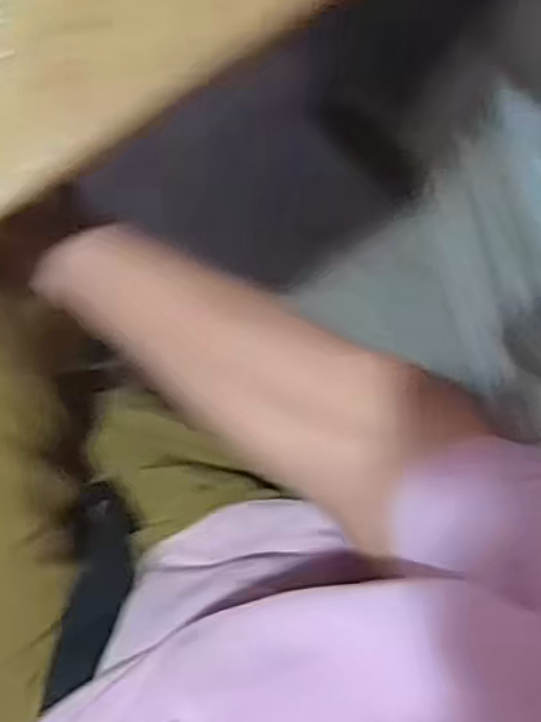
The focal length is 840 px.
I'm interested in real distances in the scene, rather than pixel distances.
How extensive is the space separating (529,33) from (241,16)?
2.871ft

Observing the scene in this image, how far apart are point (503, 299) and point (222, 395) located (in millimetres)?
671

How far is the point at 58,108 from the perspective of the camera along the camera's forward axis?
0.365 m

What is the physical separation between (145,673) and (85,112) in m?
0.240

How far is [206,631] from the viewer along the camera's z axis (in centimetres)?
34.7

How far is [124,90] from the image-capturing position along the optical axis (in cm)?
37.3

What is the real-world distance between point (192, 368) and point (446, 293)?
0.775 m

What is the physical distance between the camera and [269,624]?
334mm

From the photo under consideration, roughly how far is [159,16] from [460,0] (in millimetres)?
929

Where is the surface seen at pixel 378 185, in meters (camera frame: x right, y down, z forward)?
(0.163, -0.264, 1.355)

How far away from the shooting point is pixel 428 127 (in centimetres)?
127.2

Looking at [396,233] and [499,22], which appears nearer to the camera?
[499,22]

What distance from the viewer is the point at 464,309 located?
1117mm

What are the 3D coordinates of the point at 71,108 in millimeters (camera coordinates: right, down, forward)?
(-85, -105, 367)

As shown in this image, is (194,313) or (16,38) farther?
(194,313)

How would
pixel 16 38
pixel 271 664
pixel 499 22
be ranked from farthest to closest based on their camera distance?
pixel 499 22 → pixel 16 38 → pixel 271 664

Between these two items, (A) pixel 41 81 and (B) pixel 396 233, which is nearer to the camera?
(A) pixel 41 81

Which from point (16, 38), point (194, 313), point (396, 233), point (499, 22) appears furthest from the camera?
point (396, 233)

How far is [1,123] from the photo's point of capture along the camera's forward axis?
14.08 inches

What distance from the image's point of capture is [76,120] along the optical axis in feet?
1.207

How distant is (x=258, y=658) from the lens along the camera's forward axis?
31.8 cm

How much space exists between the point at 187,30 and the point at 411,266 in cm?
89.0

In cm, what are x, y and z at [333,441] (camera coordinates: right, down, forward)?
(2.9, 3.9, 39.9)
